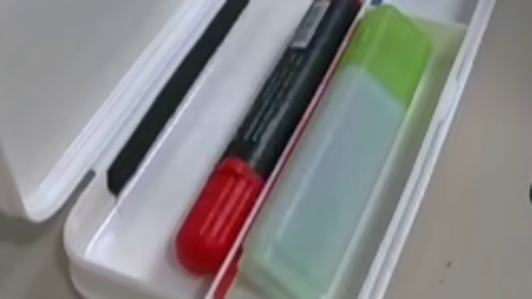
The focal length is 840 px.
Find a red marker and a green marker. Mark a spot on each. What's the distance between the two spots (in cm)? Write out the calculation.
Red marker: at (232, 191), depth: about 23.5 cm
Green marker: at (297, 244), depth: about 22.2 cm
Difference in the image plane: about 2.1 cm
Depth difference = 23.5 - 22.2 = 1.3 cm
Distance = sqrt(difference in the image plane^2 + depth difference^2) = sqrt(2.1^2 + 1.3^2) = 2.5 cm
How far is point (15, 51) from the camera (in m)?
0.199
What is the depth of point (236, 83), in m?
0.285
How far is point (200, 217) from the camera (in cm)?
23.1
